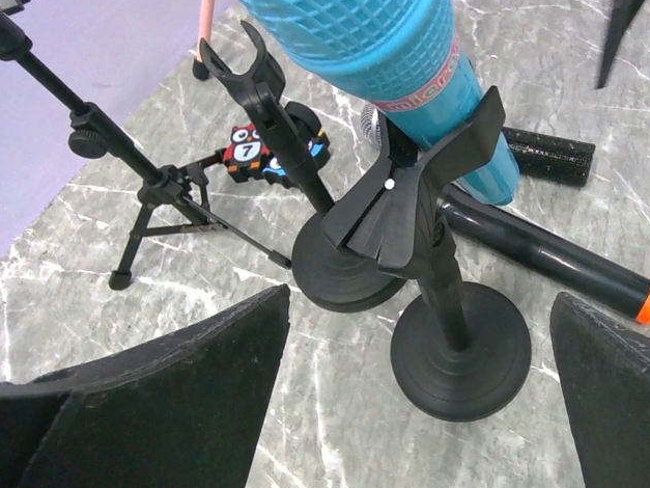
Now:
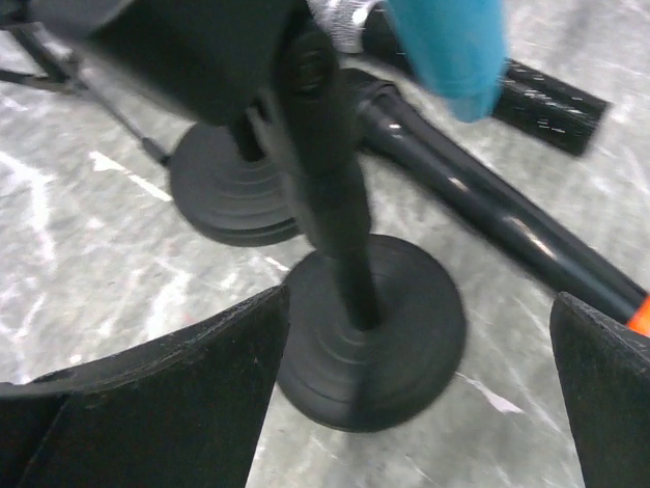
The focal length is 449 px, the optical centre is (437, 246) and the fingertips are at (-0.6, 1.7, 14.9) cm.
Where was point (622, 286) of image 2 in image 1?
[631, 280]
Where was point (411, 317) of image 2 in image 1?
[489, 334]
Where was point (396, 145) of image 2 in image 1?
[448, 215]
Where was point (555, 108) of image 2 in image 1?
[555, 158]
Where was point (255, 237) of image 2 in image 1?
[365, 303]
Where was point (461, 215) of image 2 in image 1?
[504, 254]
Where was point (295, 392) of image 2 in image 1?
[425, 402]
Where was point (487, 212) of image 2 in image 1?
[522, 248]
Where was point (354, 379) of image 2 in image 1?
[461, 385]
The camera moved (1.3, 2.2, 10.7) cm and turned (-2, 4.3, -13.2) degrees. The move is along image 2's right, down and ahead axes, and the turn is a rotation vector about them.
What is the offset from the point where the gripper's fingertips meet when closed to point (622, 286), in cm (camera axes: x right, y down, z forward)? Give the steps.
In image 1: (631, 280)
Lens distortion: small
Corrected for the turn = (631, 280) rotated by (2, -4.3, 13.2) degrees = (581, 302)
Shift in x = 581 - 622 = -41 px
Pixels from centre = 581 - 437 = 144 px
Depth = (focal length × move right - pixels from centre × move ahead) / shift = (449 × 1.3 - 144 × 10.7) / (-41) = (583.7 - 1540.8) / (-41) = -957.1 / (-41) = 23.3 cm
Right of the camera = (x - centre x) × depth / focal length = (622 - 437) × 23.3 / 449 = 9.6 cm
Down from the camera = (y - centre y) × depth / focal length = (286 - 246) × 23.3 / 449 = 2.1 cm
Offset = (right, down, depth) - fingertips = (9.6, 2.1, 23.3) - (-0.6, 1.7, 14.9) = (10.2, 0.4, 8.4) cm
Would the fingertips close on that exact spot? no
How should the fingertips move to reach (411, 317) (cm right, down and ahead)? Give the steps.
In image 1: (489, 334)
Lens distortion: small
Corrected for the turn = (489, 334) rotated by (2, -4.3, 13.2) degrees = (436, 323)
Shift in x = 436 - 411 = 25 px
Pixels from centre = 436 - 437 = -1 px
Depth = (focal length × move right - pixels from centre × move ahead) / shift = (449 × 1.3 - (-1) × 10.7) / 25 = (583.7 - (-10.7)) / 25 = 594.4 / 25 = 23.8 cm
Right of the camera = (x - centre x) × depth / focal length = (411 - 437) × 23.8 / 449 = -1.4 cm
Down from the camera = (y - centre y) × depth / focal length = (317 - 246) × 23.8 / 449 = 3.8 cm
Offset = (right, down, depth) - fingertips = (-1.4, 3.8, 23.8) - (-0.6, 1.7, 14.9) = (-0.8, 2.1, 8.9) cm
Would the fingertips close on that exact spot? no
